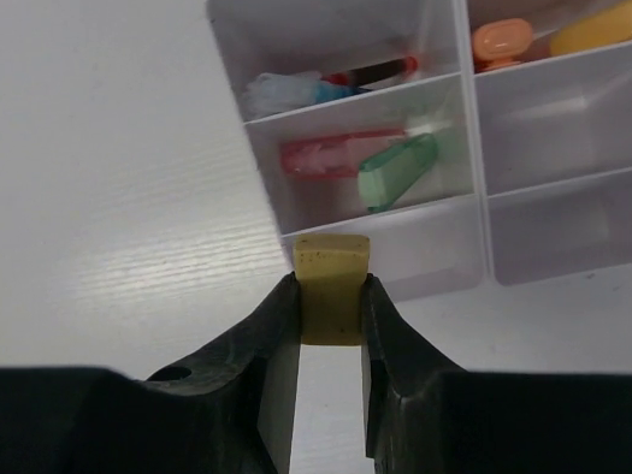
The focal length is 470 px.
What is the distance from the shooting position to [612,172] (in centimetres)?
20.1

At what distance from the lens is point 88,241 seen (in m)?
0.33

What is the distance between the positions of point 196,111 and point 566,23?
233 millimetres

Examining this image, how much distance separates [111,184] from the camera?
12.98 inches

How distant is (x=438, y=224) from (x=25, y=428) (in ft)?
0.93

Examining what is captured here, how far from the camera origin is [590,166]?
0.923 feet

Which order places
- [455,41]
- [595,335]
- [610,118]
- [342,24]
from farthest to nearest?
[595,335]
[610,118]
[342,24]
[455,41]

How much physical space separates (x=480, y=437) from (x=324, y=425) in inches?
0.79

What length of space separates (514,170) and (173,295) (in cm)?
23.9

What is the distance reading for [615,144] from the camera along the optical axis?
25.5cm

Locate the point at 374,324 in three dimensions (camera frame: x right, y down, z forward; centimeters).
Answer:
(1.3, 1.9, 10.1)

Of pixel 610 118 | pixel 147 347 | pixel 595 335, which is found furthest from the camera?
pixel 147 347

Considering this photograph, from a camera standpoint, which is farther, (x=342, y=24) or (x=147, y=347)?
(x=147, y=347)

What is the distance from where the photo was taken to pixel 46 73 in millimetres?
331

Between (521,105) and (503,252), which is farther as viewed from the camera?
(503,252)

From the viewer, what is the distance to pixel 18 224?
0.34 meters

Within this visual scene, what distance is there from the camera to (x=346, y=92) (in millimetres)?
219

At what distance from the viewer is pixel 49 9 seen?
0.33 m

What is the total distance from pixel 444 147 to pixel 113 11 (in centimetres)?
24.0

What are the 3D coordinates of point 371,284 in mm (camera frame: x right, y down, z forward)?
(15, 13, 130)

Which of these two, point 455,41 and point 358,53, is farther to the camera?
point 358,53

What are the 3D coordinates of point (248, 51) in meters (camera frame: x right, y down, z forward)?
(-0.030, -0.083, 0.210)

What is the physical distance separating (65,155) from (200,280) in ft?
0.42
